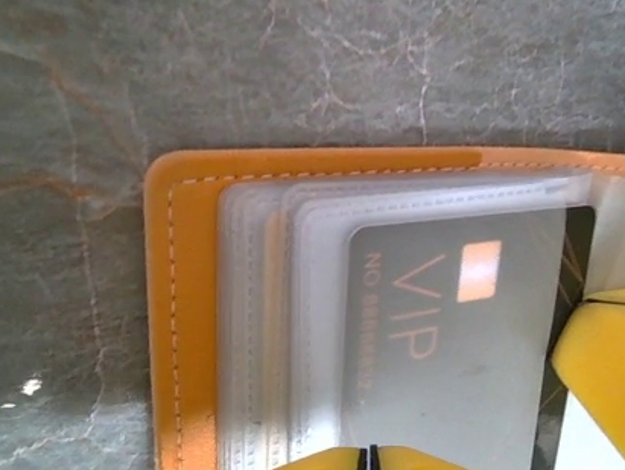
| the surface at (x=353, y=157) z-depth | 9.9 cm |
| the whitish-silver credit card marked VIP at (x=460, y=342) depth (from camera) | 11.6 cm |
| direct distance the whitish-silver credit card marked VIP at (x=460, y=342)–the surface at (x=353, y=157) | 4.4 cm |
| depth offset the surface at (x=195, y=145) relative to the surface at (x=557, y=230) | -2.7 cm |
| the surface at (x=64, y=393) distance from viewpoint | 9.6 cm |
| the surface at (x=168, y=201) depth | 9.1 cm |
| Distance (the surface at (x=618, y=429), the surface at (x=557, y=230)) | 4.0 cm |
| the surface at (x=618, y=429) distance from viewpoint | 10.6 cm |
